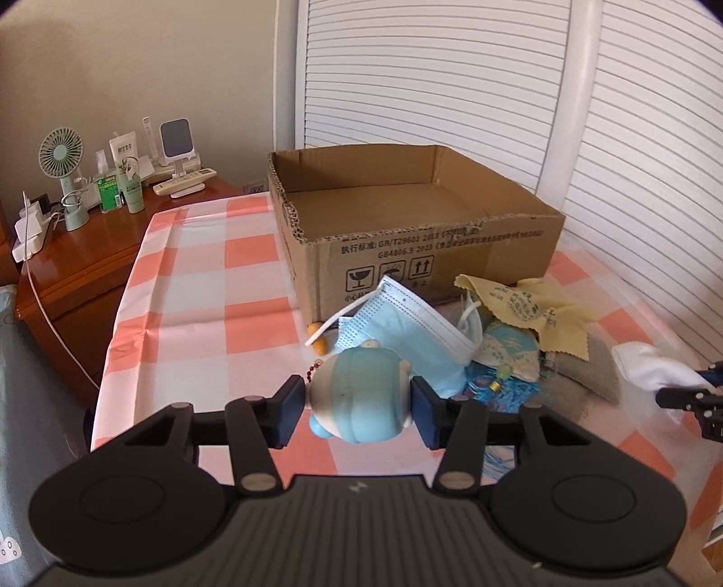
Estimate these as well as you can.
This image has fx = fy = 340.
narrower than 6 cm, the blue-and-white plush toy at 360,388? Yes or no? Yes.
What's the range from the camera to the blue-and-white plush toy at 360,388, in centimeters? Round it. About 12 cm.
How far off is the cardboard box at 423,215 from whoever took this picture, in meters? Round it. About 0.38 m.
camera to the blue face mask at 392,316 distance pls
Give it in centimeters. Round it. About 22 cm.
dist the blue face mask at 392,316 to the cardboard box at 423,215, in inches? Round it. About 8 in.
